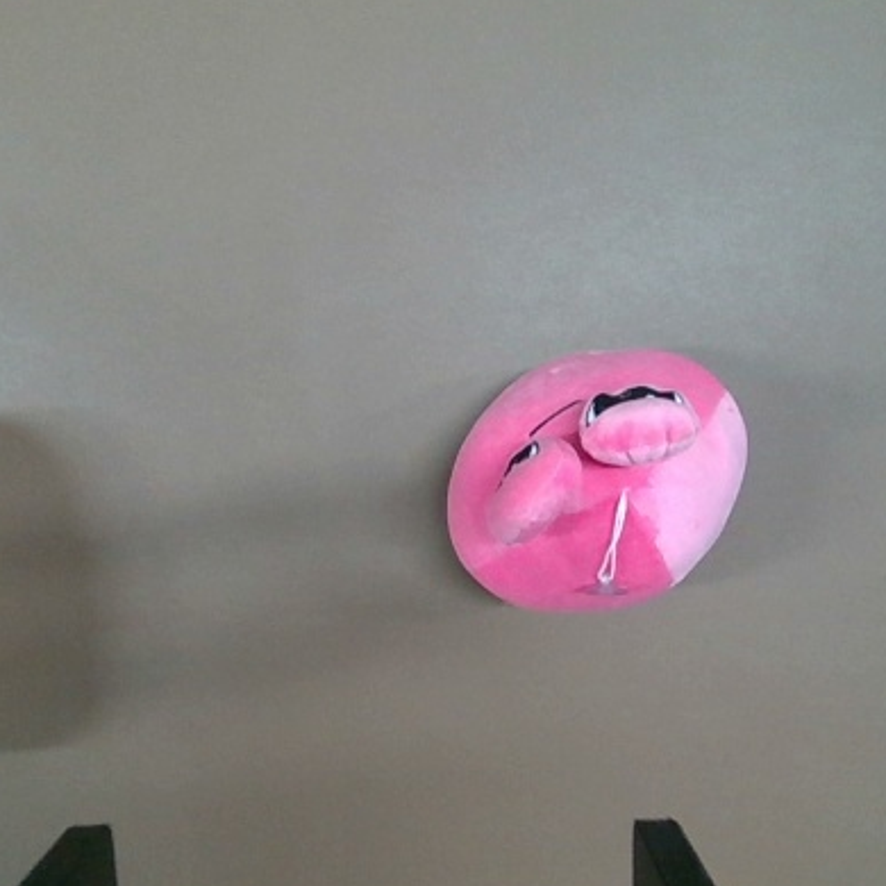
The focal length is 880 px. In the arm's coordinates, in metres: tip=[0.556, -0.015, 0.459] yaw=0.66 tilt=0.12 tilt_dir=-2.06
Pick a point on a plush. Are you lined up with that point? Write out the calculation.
Plush: pixel (598, 475)
Spot straight below the gripper: (476, 521)
Offset right in the image ~ 0.066 m
Offset up in the image ~ 0.031 m
Image right, in the arm's axes = (cos(yaw), sin(yaw)) = (cos(0.66), sin(0.66)) = (0.790, 0.613)
Image up, in the arm's axes = (-sin(yaw), cos(yaw)) = (-0.613, 0.790)
Move = offset right * image right + offset up * image up = 0.066 * (0.790, 0.613) + 0.031 * (-0.613, 0.790) = (0.033, 0.065) m
New position = tip + move = (0.556, -0.015) + (0.033, 0.065) = (0.589, 0.050) m
Length of the move = sqrt(0.033**2 + 0.065**2) = 0.073 m
Lined up (within 0.02 m)? 0.073 >= 0.02, so no
